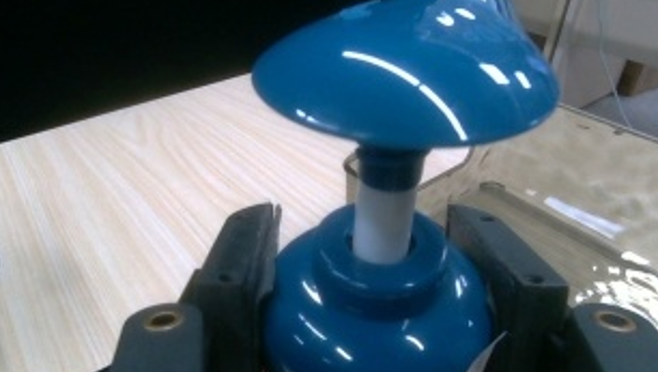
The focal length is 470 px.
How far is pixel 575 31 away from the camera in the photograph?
1537mm

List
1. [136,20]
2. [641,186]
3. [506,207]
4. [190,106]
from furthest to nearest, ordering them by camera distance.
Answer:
[136,20], [190,106], [506,207], [641,186]

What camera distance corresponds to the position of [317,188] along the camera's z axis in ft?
1.161

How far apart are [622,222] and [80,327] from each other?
0.326 m

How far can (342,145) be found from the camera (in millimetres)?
406

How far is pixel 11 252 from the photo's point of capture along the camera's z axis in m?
0.296

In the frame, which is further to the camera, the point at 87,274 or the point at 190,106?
the point at 190,106

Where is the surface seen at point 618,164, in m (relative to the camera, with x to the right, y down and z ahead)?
(0.173, -0.013, 0.284)

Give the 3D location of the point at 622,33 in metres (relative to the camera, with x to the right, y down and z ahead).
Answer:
(0.878, -0.456, 1.441)

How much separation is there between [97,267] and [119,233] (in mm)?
32

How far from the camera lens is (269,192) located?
0.349 m

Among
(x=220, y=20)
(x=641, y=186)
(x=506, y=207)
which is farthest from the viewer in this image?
(x=220, y=20)

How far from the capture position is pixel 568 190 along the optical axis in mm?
313

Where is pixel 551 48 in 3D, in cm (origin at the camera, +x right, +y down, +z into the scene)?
(73.8, -45.6, 159.1)

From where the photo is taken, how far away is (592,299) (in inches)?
10.49

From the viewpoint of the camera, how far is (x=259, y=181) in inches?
14.22

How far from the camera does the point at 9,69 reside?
0.682 meters

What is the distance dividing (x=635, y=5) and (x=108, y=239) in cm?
159.2

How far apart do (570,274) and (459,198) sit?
0.088 metres

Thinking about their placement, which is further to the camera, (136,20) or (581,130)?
(136,20)

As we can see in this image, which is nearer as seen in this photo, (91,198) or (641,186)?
(641,186)

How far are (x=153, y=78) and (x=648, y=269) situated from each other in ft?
2.746

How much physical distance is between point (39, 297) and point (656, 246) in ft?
1.203
